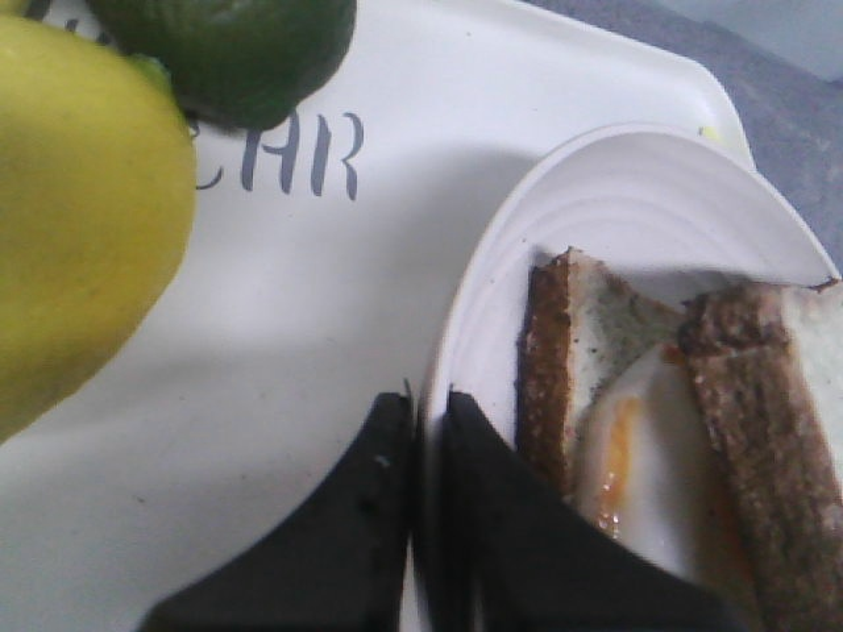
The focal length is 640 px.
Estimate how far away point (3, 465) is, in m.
0.13
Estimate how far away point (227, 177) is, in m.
0.18
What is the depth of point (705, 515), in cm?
15.9
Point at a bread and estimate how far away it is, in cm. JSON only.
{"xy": [761, 345], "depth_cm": 15.6}
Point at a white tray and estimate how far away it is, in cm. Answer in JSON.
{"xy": [308, 296], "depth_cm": 18.0}
